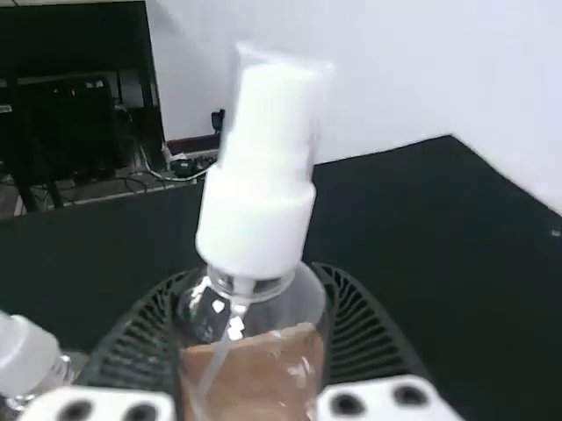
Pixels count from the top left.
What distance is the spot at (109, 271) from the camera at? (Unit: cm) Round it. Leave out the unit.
32
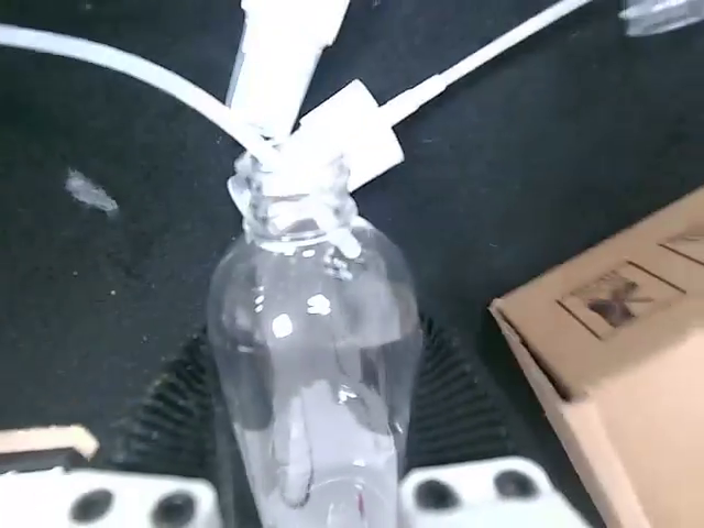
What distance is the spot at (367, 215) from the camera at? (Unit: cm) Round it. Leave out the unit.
15
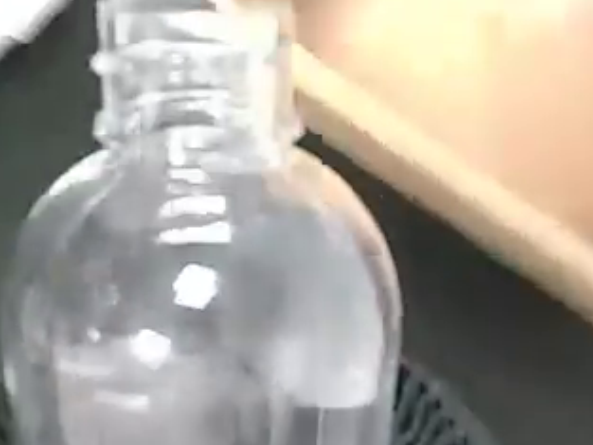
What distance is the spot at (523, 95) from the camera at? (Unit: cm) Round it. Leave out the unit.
25
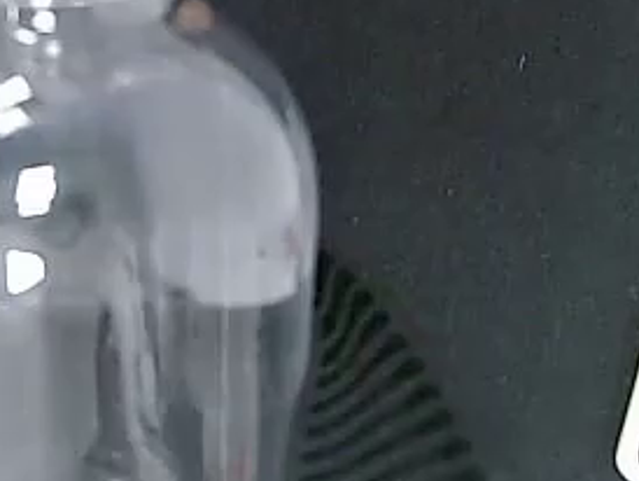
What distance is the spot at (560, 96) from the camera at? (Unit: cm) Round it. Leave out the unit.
25
